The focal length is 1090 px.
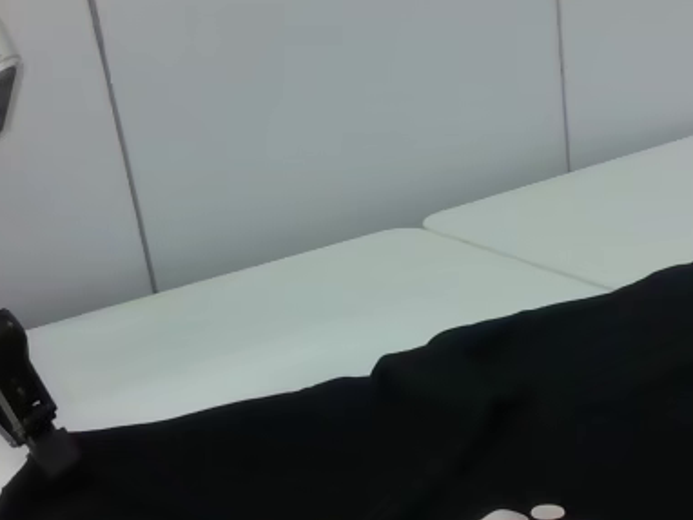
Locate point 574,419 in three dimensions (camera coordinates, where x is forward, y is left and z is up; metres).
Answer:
(0.530, -0.110, -0.077)

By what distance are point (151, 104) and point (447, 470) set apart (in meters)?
0.46

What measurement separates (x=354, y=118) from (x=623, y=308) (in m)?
0.35

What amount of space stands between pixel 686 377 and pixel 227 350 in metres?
0.29

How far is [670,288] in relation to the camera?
67.9 cm

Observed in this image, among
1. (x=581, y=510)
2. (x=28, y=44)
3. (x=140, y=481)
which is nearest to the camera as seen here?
(x=581, y=510)

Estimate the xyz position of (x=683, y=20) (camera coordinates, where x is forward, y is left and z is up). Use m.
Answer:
(1.035, -0.313, 0.223)

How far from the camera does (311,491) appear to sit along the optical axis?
496 millimetres

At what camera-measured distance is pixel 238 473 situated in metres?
0.52

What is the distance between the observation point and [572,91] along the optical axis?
1.01 meters

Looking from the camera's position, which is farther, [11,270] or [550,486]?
[11,270]

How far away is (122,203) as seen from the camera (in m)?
0.86

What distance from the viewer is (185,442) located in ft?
1.82

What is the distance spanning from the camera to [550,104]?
3.285 ft

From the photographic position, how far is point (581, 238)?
2.665 feet

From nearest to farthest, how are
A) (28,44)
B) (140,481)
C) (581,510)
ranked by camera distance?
(581,510)
(140,481)
(28,44)

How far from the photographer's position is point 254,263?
0.92 m

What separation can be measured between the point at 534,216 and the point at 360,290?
0.628ft

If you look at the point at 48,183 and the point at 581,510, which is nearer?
the point at 581,510

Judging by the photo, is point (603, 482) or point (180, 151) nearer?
point (603, 482)

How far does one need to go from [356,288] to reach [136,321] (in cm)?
15.8

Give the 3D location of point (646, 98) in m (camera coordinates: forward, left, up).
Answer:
(1.043, -0.283, 0.152)

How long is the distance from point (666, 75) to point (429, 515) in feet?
2.29
